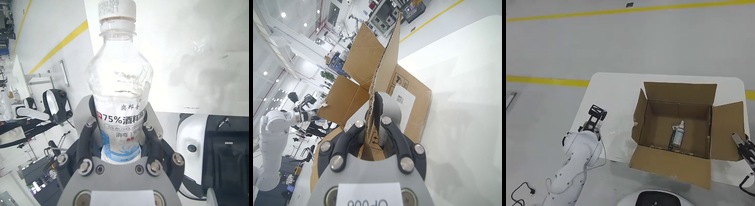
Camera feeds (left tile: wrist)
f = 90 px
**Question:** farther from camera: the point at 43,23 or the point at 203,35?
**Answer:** point at 43,23

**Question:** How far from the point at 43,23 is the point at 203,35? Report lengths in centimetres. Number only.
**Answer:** 269.8

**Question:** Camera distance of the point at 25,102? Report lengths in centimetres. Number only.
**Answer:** 290.5

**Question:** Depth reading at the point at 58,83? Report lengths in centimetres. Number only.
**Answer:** 195.9

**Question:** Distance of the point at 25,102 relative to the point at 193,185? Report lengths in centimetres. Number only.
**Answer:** 437.9

